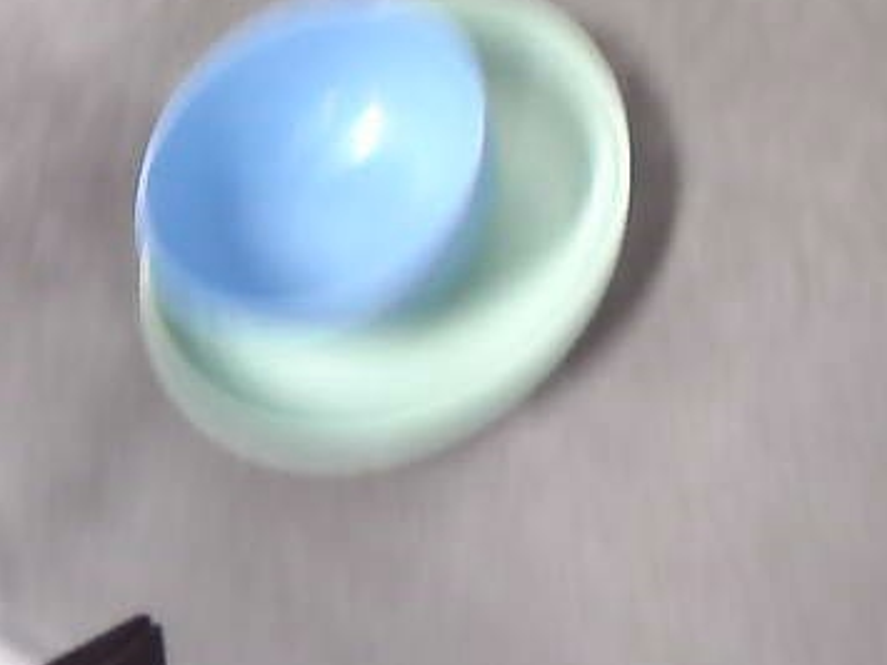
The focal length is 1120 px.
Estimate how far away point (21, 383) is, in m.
0.474
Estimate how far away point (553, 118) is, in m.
0.421
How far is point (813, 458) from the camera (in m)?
0.363
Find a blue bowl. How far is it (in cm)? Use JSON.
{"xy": [313, 158], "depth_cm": 45.0}
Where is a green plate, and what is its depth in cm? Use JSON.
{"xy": [368, 396], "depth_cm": 41.9}
